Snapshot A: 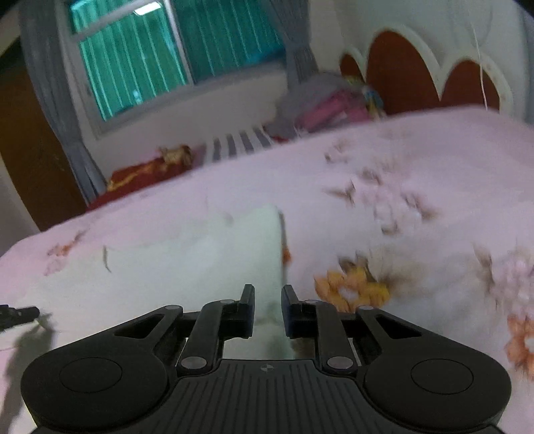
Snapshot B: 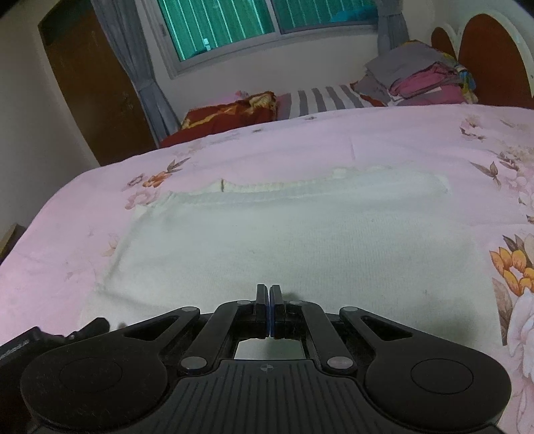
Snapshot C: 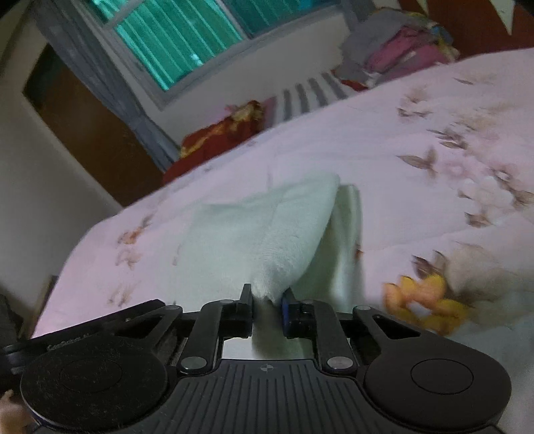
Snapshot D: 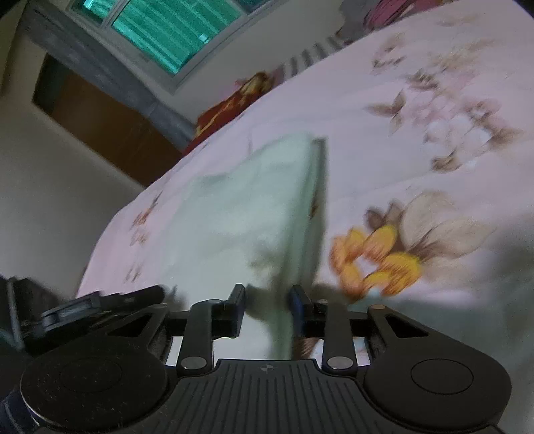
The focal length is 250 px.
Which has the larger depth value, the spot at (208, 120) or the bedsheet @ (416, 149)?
The spot at (208, 120).
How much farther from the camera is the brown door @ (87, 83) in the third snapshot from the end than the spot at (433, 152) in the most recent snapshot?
125.4 centimetres.
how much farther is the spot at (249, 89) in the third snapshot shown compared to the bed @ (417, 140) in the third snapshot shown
131.5 centimetres.
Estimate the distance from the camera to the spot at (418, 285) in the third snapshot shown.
15.7 centimetres.
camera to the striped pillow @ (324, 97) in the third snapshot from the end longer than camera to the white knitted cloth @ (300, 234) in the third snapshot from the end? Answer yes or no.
Yes.
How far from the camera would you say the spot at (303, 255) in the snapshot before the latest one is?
15.4 centimetres.
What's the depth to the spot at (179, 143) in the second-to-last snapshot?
184.4 centimetres.
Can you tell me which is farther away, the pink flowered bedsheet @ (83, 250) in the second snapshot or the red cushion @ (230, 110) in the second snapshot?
The red cushion.
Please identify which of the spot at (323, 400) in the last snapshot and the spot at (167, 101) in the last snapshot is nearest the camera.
The spot at (323, 400) in the last snapshot.
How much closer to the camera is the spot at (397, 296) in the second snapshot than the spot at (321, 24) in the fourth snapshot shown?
102.1 centimetres.
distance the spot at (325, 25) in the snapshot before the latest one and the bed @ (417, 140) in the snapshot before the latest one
157.5 centimetres.
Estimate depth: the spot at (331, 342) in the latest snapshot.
6.7 centimetres.
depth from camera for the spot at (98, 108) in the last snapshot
163.7 centimetres.
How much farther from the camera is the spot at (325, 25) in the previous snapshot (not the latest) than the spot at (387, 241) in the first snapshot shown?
95.0 centimetres.
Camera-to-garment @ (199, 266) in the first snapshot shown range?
26.0 centimetres.
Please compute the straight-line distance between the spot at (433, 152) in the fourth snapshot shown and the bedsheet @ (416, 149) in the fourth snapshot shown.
1.5 centimetres.
